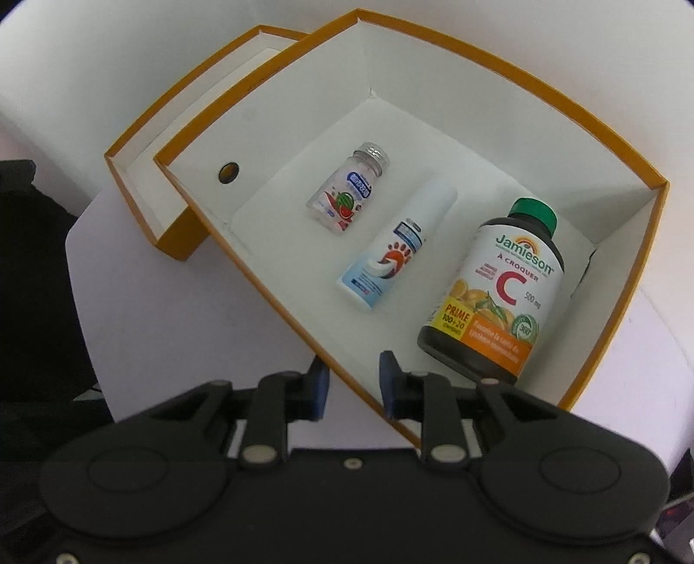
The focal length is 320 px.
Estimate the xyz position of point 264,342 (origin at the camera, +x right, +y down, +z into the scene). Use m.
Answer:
(-0.072, 0.051, 0.257)

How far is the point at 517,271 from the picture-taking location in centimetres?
18.0

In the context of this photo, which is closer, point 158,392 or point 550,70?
point 550,70

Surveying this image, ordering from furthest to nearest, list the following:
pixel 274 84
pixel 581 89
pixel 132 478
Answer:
pixel 274 84
pixel 581 89
pixel 132 478

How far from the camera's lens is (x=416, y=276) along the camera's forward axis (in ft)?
0.829

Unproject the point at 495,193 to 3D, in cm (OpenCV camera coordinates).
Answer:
(12.9, -7.9, 26.3)

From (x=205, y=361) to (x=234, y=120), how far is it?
0.686 ft

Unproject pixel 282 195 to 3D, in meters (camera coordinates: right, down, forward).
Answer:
(-0.067, -0.082, 0.298)

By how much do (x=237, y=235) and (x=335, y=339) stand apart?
13.8 centimetres

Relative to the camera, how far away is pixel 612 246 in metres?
0.186

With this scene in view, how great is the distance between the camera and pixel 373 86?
30.5cm

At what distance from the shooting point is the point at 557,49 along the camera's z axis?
149 millimetres

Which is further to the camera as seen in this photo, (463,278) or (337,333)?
(337,333)

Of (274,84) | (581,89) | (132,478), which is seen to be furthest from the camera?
(274,84)

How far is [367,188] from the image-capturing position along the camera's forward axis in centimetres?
26.6

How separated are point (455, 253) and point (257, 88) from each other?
0.214 m

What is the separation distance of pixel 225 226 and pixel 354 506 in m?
0.294

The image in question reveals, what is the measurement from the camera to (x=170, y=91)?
1.127 feet

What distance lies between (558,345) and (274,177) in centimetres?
29.1

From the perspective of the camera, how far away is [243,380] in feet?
0.814

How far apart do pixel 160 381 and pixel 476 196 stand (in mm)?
341

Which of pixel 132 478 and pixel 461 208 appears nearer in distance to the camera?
pixel 132 478

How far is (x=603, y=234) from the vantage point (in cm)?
21.1
